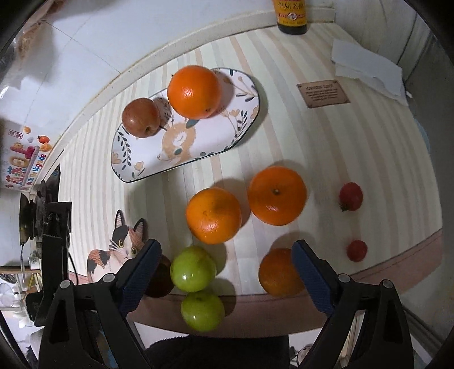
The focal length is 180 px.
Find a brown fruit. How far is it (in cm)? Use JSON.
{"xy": [141, 118], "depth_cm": 22.7}
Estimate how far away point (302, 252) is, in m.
0.095
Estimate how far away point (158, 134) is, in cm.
27.0
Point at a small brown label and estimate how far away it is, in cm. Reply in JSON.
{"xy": [317, 94], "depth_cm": 20.3}
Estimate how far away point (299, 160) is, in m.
0.203
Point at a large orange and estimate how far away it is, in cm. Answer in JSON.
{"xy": [276, 191], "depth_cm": 16.1}
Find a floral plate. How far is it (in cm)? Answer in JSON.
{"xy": [182, 141], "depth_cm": 25.1}
